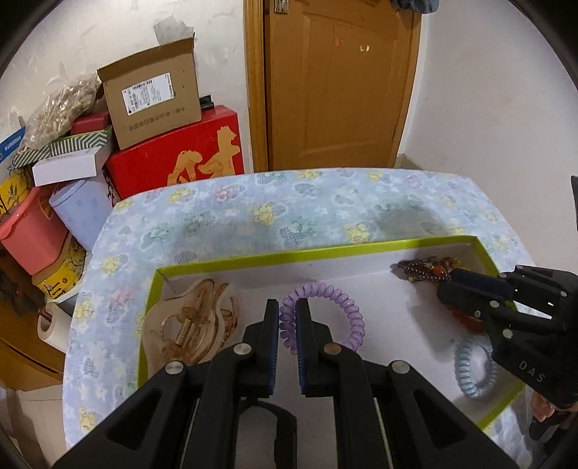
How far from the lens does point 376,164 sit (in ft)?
3.902

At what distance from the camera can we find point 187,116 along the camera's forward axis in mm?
476

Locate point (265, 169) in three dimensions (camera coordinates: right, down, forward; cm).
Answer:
(-8.7, -33.1, 89.4)

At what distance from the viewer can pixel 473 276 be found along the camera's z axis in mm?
123

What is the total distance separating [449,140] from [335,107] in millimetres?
704

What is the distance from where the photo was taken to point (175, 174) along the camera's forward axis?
1.853 feet

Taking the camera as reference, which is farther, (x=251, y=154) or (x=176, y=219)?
(x=251, y=154)

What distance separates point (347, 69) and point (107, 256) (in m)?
0.988

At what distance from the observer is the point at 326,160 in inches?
39.22

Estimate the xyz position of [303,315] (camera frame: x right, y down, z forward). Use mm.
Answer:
(9, 33, 106)

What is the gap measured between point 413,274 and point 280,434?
5.91 inches

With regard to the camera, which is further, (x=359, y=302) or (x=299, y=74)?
(x=299, y=74)

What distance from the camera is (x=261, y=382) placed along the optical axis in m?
0.067

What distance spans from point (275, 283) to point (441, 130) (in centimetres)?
134.0

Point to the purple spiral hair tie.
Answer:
(352, 314)

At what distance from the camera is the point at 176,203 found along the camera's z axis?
0.761ft

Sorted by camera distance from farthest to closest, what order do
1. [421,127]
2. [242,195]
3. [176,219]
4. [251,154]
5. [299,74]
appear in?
1. [421,127]
2. [251,154]
3. [299,74]
4. [242,195]
5. [176,219]

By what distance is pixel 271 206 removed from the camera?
8.82 inches
